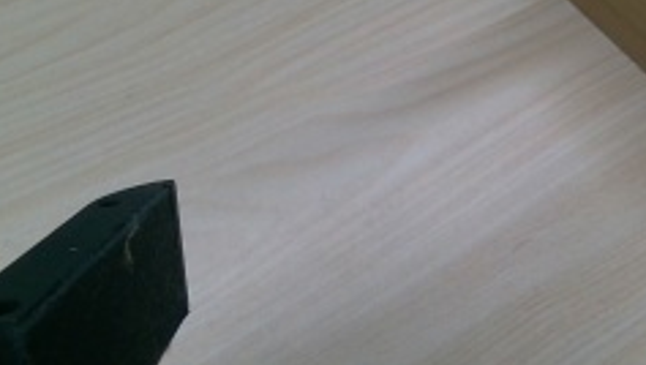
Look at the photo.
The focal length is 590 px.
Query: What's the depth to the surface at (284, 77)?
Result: approx. 24.9 cm
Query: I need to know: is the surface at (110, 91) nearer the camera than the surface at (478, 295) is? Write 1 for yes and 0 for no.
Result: 0
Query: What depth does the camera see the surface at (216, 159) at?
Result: approx. 22.9 cm
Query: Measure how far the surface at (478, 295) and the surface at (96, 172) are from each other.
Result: approx. 14.7 cm
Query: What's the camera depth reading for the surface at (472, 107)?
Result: approx. 23.0 cm
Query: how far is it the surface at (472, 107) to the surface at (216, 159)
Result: approx. 10.1 cm
